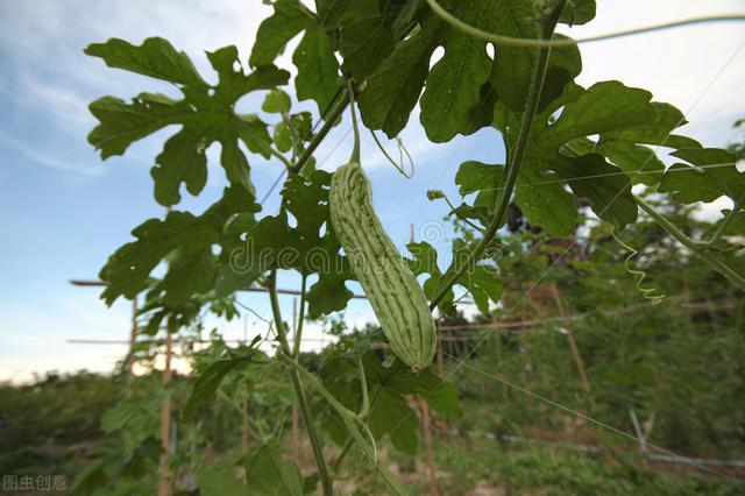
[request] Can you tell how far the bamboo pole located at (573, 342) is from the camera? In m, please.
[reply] 3.92 m
